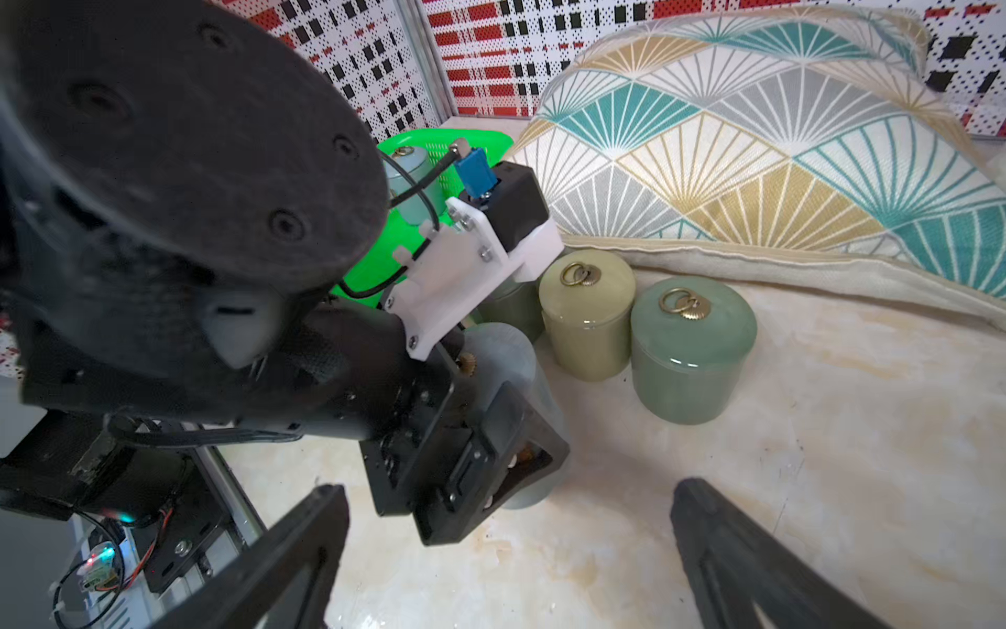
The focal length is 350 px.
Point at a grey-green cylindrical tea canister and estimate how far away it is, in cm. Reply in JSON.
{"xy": [693, 320], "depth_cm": 24.1}
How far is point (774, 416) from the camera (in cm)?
27.7
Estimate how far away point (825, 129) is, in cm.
24.3
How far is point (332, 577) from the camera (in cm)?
9.1
